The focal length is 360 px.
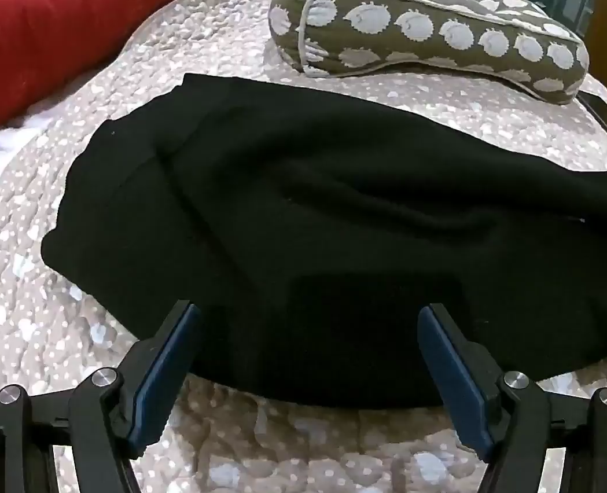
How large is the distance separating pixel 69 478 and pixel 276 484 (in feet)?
0.319

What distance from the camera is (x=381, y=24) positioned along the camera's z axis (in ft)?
0.938

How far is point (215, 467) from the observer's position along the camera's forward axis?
127 mm

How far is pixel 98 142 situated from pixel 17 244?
9.4 centimetres

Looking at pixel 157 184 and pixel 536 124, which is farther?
pixel 536 124

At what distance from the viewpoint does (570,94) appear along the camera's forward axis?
13.58 inches

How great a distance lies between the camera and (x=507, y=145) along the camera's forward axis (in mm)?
289

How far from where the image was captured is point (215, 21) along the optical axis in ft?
1.344

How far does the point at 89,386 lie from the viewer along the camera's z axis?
2.79 inches

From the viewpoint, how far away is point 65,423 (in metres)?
0.064

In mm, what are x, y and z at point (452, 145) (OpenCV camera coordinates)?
(101, -67, 219)

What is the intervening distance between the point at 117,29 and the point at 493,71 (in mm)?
452

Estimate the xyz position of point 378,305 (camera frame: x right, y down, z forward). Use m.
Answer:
(0.036, 0.029, 0.167)

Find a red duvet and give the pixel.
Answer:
[24, 27]

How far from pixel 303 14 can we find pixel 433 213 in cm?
23.5

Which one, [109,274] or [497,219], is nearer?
[109,274]

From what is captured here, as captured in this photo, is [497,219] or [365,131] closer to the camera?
[497,219]

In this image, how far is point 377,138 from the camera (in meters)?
0.227
